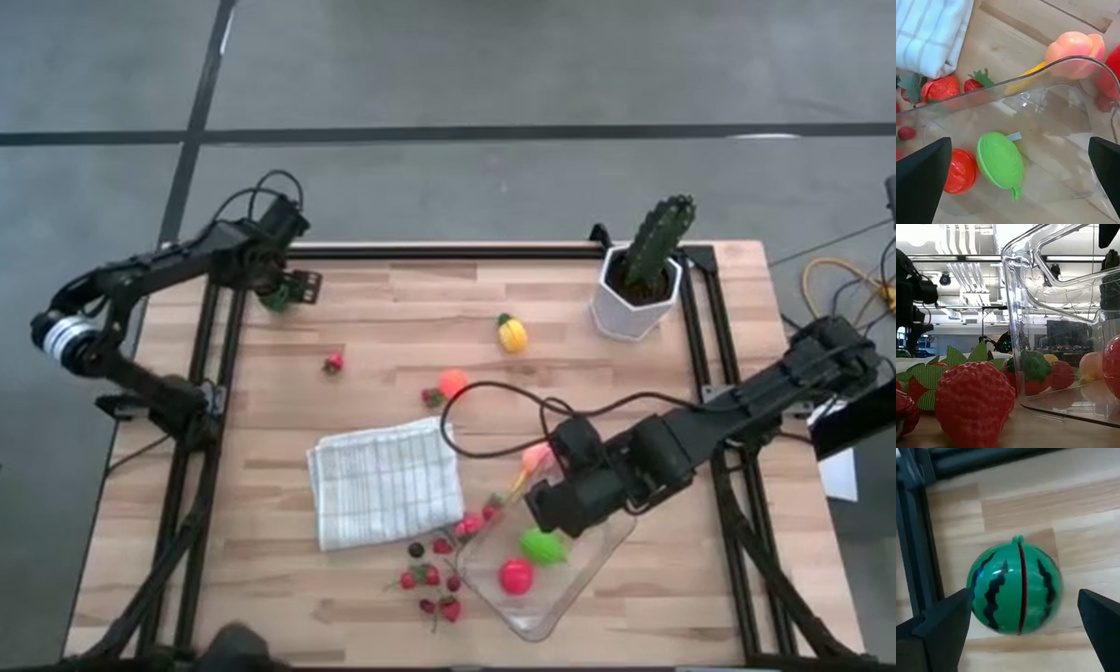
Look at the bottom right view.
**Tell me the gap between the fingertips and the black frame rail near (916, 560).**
10.1 cm

